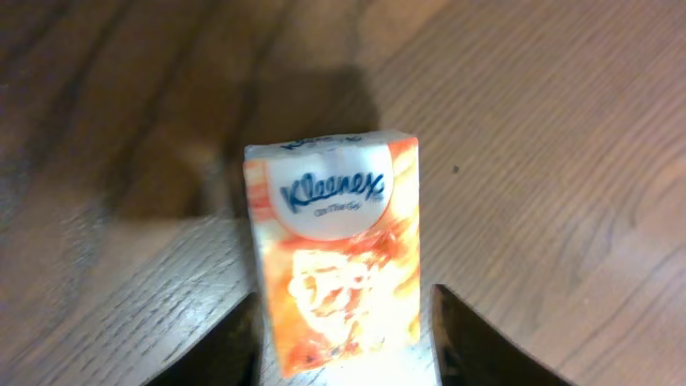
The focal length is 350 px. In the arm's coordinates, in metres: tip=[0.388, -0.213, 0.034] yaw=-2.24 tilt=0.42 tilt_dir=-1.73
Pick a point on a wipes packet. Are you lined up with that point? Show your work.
Wipes packet: at (332, 186)
Going straight down, the gripper lands at: (330, 305)
Offset right in the image ~ 0.001 m
Offset up in the image ~ 0.036 m
Image right, in the arm's axes = (cos(yaw), sin(yaw)) = (cos(-2.24), sin(-2.24)) = (-0.620, -0.784)
Image up, in the arm's axes = (-sin(yaw), cos(yaw)) = (0.784, -0.620)
Move = offset right * image right + offset up * image up = 0.001 * (-0.620, -0.784) + 0.036 * (0.784, -0.620) = (0.028, -0.023) m
Target = tip + move = (0.388, -0.213) + (0.028, -0.023) = (0.416, -0.236) m
Length of the move = sqrt(0.028**2 + (-0.023)**2) = 0.036 m
Lined up (within 0.02 m)? 0.036 >= 0.02, so no
